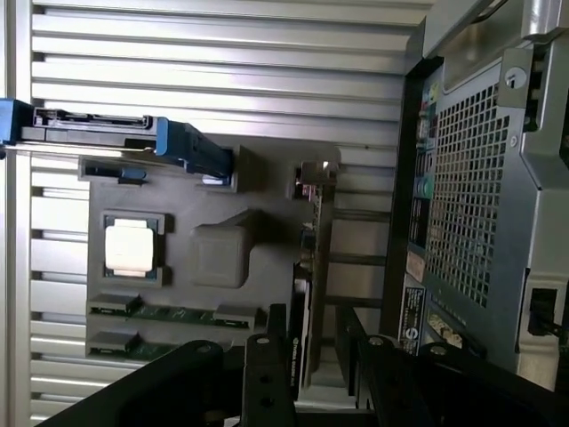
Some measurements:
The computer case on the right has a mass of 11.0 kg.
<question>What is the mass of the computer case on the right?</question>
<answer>11.0 kg</answer>
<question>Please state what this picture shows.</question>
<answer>The picture shows a gripper above a ribbed metallic surface on which computer parts are arranged beside an open computer case.</answer>
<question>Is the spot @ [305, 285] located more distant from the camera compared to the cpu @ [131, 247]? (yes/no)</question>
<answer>No.</answer>
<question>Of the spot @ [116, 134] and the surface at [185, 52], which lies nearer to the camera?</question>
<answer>The nearer one is the spot @ [116, 134].</answer>
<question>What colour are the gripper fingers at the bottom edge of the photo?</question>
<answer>Black</answer>
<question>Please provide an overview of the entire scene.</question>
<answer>A grey plate carrying several computer components rests on a ribbed, light metallic surface. An open computer case with a perforated metal panel stands on the right, and a frame with blue ends is at the upper left. Dark gripper fingers extend into view from the bottom, around a thin upright card.</answer>
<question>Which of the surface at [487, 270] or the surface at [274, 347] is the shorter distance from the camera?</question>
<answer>The nearer one is the surface at [274, 347].</answer>
